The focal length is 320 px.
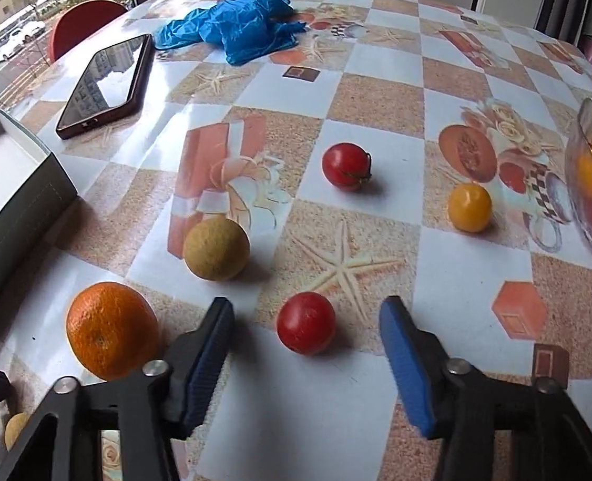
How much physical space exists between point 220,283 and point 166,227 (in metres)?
0.044

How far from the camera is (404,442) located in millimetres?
98

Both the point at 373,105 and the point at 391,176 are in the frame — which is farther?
the point at 373,105

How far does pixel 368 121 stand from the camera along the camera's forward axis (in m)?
0.192

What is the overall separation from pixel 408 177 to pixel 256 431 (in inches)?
5.64

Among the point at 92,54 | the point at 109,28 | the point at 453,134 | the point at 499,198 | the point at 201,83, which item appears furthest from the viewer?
the point at 109,28

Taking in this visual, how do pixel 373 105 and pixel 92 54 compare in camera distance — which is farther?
pixel 92 54

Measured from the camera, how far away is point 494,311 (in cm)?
12.3

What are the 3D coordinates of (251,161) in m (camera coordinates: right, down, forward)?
(-0.025, -0.044, 0.175)

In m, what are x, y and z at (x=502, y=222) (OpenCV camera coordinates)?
(0.111, -0.009, 0.148)

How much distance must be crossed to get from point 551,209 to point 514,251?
5.2 centimetres

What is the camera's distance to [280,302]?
132mm

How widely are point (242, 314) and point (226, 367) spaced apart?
0.023 meters

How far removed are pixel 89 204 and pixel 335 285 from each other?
0.149 m

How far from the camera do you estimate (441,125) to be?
0.190m

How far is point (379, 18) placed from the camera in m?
0.302

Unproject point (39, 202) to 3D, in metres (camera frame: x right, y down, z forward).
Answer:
(-0.147, -0.019, 0.141)

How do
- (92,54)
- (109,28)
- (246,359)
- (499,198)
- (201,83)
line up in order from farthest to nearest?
1. (109,28)
2. (92,54)
3. (201,83)
4. (499,198)
5. (246,359)

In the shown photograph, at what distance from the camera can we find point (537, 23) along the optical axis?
2.731 ft

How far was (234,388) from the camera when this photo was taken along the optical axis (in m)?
0.113

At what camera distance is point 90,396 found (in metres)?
0.066

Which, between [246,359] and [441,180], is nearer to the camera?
[246,359]

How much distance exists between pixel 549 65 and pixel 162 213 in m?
0.451
